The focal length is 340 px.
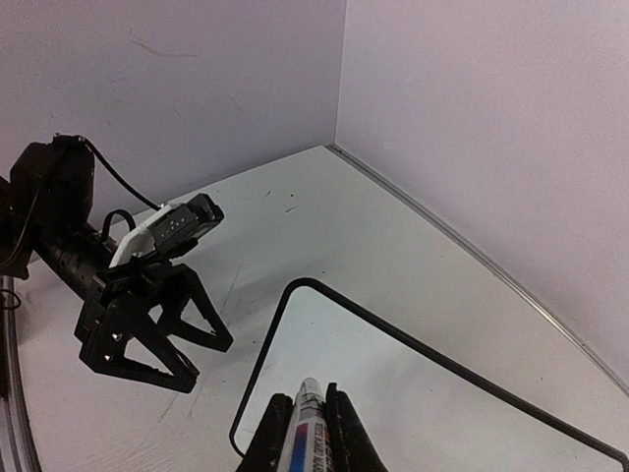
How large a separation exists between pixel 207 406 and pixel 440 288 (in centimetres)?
36.4

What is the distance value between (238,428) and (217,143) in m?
0.509

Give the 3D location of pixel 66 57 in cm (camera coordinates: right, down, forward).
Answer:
(-35.1, -26.2, 35.8)

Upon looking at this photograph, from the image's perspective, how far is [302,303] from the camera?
240mm

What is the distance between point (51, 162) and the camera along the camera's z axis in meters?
0.198

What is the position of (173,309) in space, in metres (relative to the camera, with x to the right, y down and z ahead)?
(-0.123, 0.066, 0.290)

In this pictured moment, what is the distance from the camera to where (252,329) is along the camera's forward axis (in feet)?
1.385

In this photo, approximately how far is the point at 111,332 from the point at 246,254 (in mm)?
328

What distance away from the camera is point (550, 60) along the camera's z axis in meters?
0.321

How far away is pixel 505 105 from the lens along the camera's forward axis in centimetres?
41.6

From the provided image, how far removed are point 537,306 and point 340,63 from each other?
0.621m

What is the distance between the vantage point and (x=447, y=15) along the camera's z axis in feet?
1.368

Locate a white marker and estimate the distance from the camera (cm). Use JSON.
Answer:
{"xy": [310, 435], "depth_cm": 7.1}

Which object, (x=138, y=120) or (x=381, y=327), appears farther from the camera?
(x=138, y=120)

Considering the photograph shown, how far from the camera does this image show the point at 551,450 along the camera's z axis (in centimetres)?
14.9

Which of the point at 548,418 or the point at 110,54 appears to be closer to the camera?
the point at 548,418

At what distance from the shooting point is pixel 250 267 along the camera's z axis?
1.632 feet

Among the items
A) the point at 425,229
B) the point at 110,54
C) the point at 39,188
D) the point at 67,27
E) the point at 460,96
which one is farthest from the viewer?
the point at 425,229
